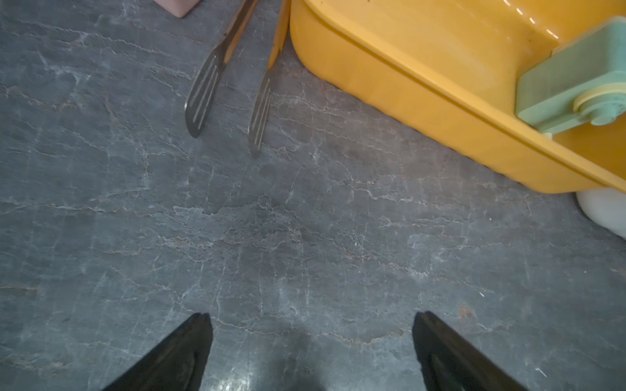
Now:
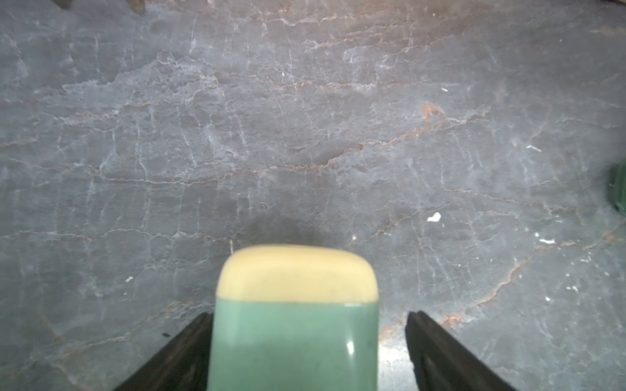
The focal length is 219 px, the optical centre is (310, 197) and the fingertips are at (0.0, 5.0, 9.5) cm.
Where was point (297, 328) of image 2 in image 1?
out of view
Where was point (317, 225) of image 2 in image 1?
out of view
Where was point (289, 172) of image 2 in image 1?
[336, 343]
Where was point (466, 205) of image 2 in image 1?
out of view
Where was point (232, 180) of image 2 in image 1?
[288, 337]
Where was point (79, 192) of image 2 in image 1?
[158, 315]
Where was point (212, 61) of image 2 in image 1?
[301, 216]
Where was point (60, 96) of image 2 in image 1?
[169, 216]
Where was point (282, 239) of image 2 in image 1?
out of view
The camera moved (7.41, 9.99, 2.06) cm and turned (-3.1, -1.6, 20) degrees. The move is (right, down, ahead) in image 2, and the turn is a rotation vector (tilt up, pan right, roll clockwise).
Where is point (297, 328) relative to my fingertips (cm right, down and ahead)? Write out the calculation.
In image 1: out of view, so can't triangulate
Depth by eye ≈ 6.3 cm
Right of the camera ≈ -0.4 cm
Down from the camera ≈ 3.5 cm
Offset = (right, down, depth) - fingertips = (-0.4, 3.5, 6.3) - (0.0, 5.0, 9.5) = (-0.4, -1.5, -3.2) cm
If I closed now, would that point be between the fingertips? no
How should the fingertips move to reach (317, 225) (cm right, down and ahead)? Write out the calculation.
In image 1: out of view, so can't triangulate
Depth by eye ≈ 15.1 cm
Right of the camera ≈ 0.4 cm
Down from the camera ≈ 1.8 cm
Offset = (right, down, depth) - fingertips = (0.4, 1.8, 15.1) - (0.0, 5.0, 9.5) = (0.4, -3.2, 5.6) cm
If I closed now, would that point be between the fingertips? no
